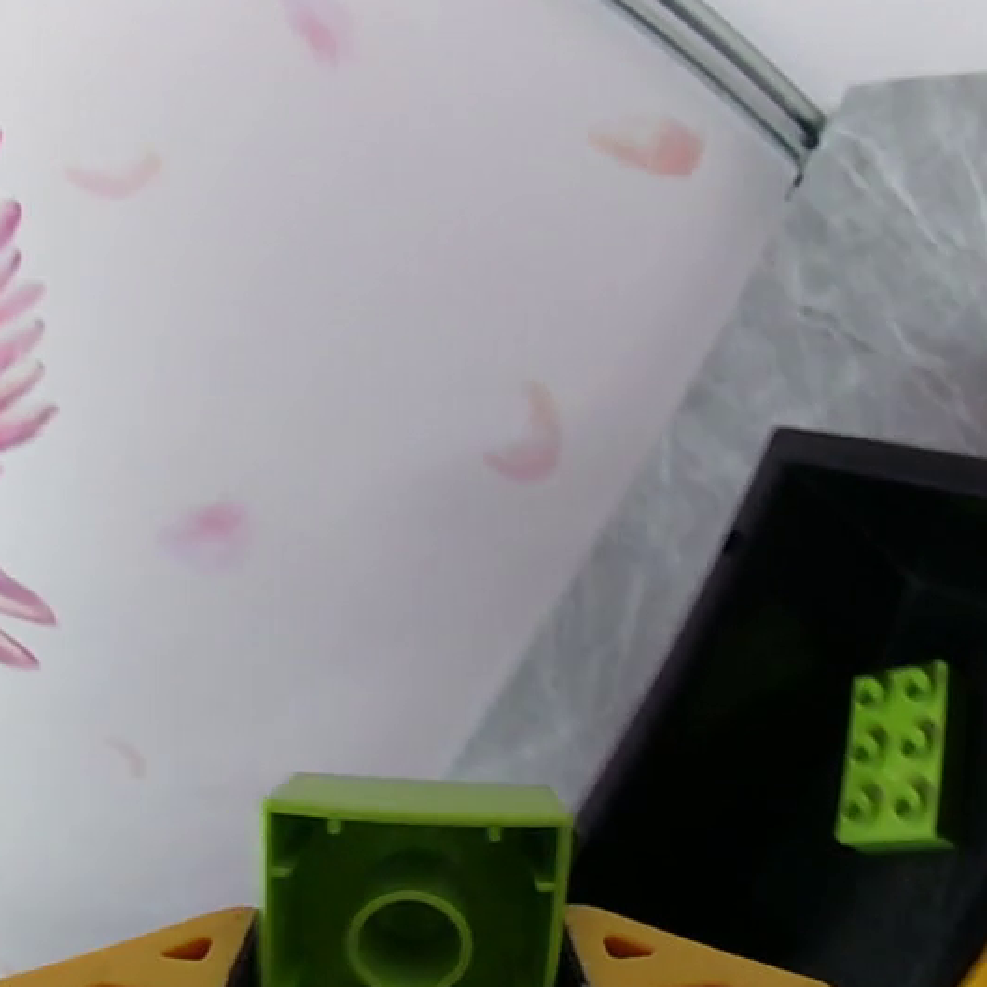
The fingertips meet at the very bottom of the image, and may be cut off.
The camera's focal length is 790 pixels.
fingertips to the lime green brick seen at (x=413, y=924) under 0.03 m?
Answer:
yes
